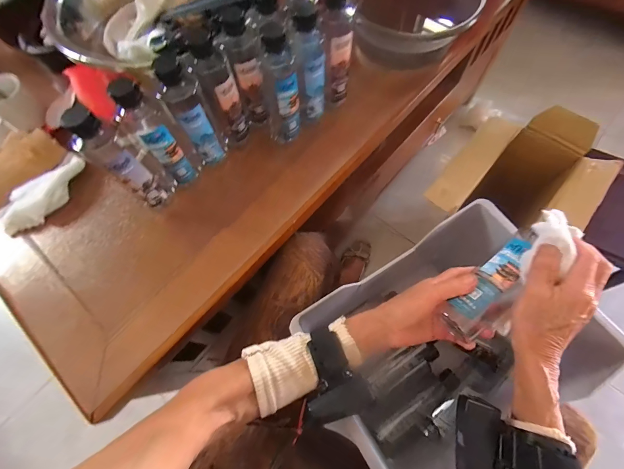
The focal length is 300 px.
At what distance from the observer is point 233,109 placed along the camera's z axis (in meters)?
0.46

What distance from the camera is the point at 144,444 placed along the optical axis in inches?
8.68

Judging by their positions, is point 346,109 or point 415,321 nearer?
point 415,321

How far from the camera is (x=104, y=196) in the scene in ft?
1.67

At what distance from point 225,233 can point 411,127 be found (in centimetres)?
53.6

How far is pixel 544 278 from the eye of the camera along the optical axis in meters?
0.30

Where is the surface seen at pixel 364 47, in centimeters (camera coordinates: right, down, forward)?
(10.2, -36.0, 58.5)

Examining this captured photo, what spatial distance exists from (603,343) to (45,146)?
0.89 metres

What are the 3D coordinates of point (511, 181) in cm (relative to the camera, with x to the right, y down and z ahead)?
(42.9, -11.3, 64.9)

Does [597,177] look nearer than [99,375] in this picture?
No

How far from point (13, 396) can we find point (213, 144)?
0.97 meters

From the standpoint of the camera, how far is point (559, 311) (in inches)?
11.13

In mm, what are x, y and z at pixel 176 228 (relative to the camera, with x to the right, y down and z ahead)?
(-216, -10, 482)

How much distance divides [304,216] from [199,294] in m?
0.20

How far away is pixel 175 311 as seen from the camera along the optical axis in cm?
42.9

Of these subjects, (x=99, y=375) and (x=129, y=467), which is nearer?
(x=129, y=467)

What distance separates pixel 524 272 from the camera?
0.32 m

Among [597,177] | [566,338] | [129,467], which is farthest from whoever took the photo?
[597,177]

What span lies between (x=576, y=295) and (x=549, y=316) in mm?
31

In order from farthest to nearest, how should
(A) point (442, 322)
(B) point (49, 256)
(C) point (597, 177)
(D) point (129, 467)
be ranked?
1. (C) point (597, 177)
2. (B) point (49, 256)
3. (A) point (442, 322)
4. (D) point (129, 467)

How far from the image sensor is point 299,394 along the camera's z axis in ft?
1.12

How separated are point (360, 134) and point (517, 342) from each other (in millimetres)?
408

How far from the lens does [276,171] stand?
1.677ft
